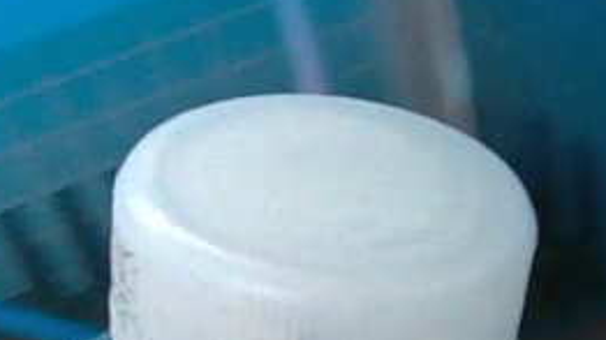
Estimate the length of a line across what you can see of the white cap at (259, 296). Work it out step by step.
Actual span ≈ 3.0 cm
Edge pixels: (112, 293), (521, 303)
Span in pixels = √((521 − 112)² + (303 − 293)²) = 409 px
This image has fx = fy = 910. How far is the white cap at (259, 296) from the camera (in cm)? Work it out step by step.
Depth = focal length × actual span / span in pixels = 910 × 3.0 / 409 = 6.7 cm
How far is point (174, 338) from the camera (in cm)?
6.2
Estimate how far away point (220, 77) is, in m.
0.628
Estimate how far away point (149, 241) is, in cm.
6.3
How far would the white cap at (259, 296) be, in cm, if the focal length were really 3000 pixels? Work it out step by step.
Depth = focal length × actual span / span in pixels = 3000 × 3.0 / 409 = 22.0 cm
